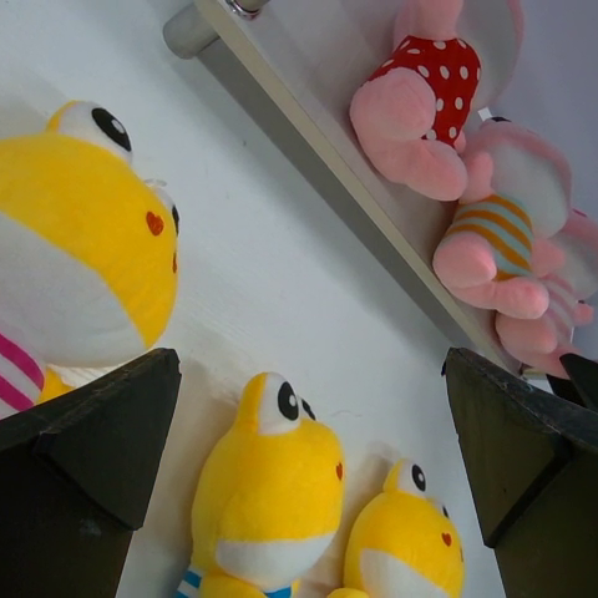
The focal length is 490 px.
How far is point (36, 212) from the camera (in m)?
0.18
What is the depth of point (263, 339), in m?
0.36
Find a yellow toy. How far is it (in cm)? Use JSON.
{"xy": [270, 485], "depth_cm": 25.9}
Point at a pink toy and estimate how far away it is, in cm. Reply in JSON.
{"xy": [540, 341], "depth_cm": 44.3}
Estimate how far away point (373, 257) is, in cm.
45.6
